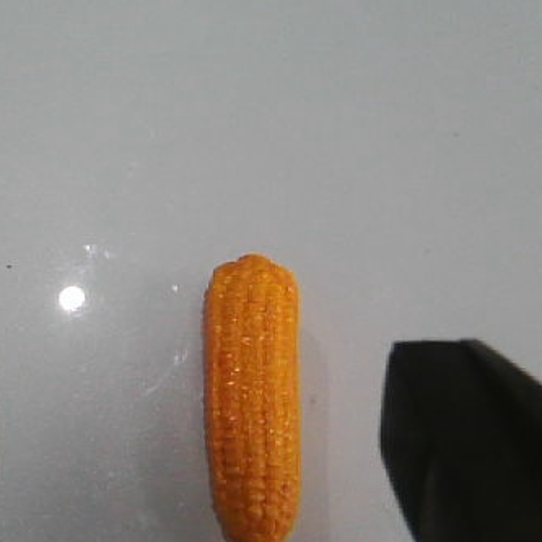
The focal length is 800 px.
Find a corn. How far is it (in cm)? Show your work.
Pixel: (251, 295)
Endpoints: (205, 411), (298, 410)
Size in the image = √((298 − 205)² + (411 − 410)²) = 93 px
Physical size ≈ 4.0 cm
Distance from the camera = focal length × physical size / size in the image = 800 × 4.0 / 93 = 34.4 cm
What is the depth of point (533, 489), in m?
0.083
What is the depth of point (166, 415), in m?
0.390
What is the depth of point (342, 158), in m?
0.470
